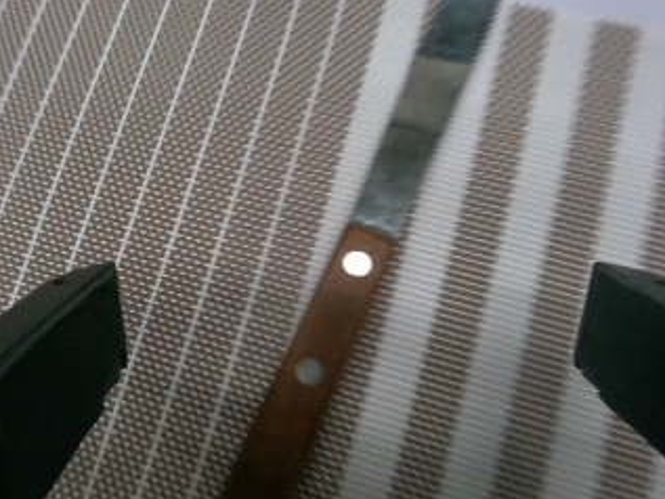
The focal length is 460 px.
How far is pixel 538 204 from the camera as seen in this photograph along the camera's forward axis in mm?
119

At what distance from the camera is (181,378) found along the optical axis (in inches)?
4.48

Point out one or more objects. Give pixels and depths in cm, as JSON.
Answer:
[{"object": "woven striped mat", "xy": [122, 156], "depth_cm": 12.4}, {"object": "knife", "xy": [338, 313], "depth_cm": 10.9}]

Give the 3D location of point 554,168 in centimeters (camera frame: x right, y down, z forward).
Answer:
(5.7, -2.1, 12.0)

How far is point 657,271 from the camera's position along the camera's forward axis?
0.381 ft

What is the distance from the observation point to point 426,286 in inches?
4.58

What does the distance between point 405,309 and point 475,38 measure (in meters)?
0.076

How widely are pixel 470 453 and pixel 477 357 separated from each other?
0.023 metres

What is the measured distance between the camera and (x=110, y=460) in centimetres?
11.1

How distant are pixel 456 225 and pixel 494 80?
41mm

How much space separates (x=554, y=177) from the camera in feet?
0.394

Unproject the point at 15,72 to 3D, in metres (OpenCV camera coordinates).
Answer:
(-0.094, -0.053, 0.129)

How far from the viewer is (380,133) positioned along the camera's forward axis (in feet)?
0.404

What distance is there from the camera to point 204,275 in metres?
0.118

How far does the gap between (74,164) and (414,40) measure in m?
0.101
